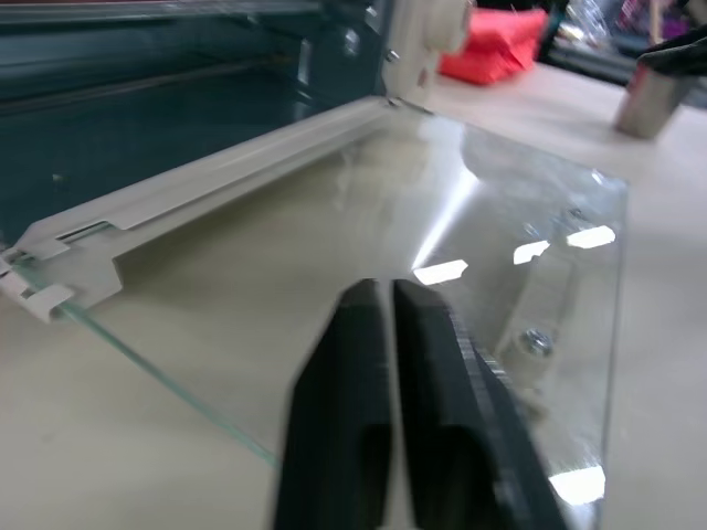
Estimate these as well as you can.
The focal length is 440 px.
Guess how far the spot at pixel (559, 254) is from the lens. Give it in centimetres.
24.4 centimetres
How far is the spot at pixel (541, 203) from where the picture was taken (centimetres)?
28.8 centimetres
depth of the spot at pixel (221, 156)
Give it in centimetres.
18.7 centimetres
